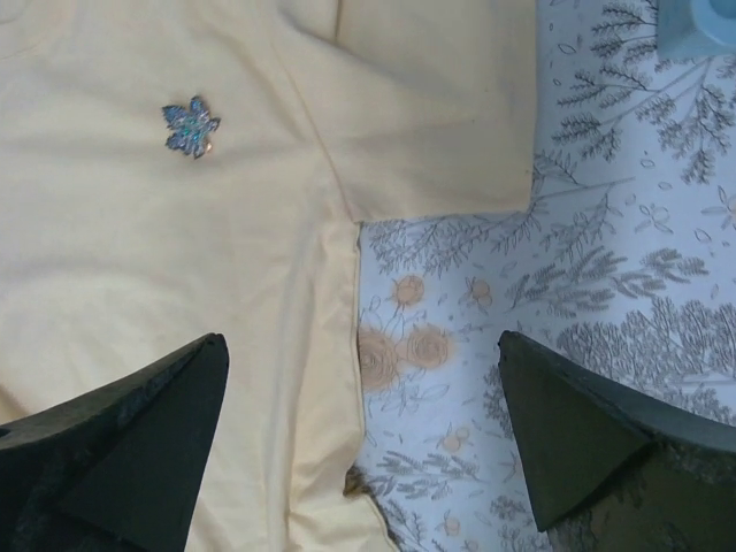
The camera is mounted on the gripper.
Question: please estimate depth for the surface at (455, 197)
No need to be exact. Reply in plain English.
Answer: About 0.30 m.

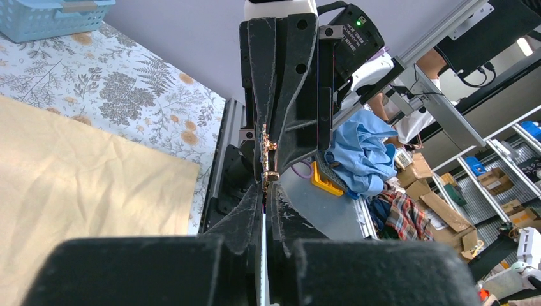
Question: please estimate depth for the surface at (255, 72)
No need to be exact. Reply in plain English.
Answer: About 0.19 m.

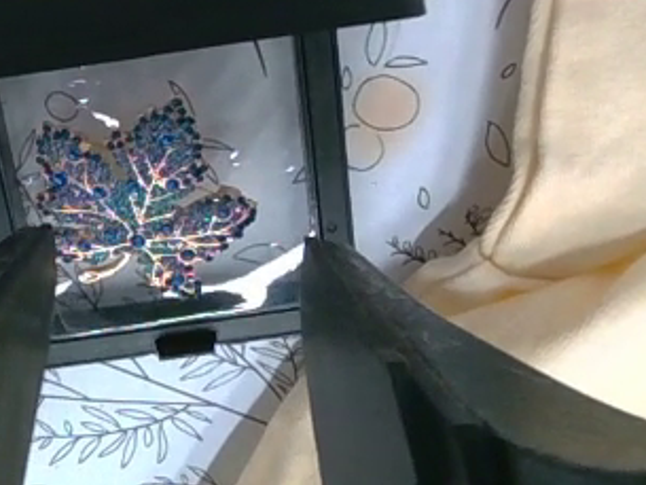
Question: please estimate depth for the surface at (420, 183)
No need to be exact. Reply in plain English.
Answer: About 0.18 m.

